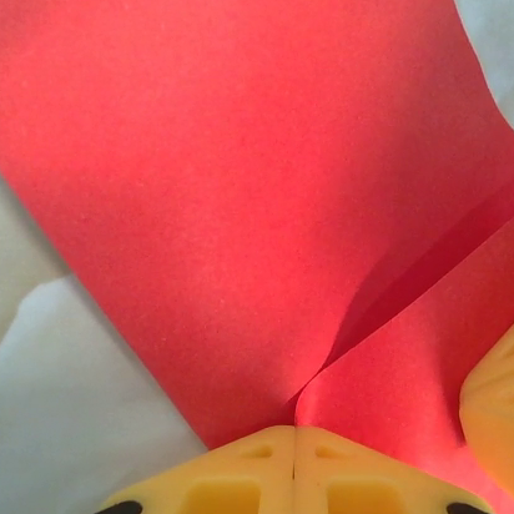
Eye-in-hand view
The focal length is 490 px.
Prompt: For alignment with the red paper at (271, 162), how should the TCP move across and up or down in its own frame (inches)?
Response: left: 0.2, up: 2.0

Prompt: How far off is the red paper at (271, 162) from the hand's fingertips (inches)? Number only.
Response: 2.2

